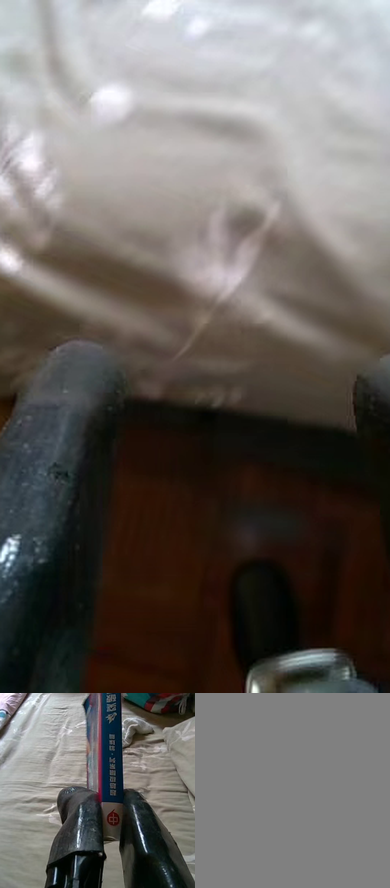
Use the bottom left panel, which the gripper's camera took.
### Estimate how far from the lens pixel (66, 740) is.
Around 65.5 cm.

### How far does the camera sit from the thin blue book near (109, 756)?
Around 8.5 cm.

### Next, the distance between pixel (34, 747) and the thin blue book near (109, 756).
Around 61.7 cm.

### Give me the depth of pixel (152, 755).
Around 57.1 cm.

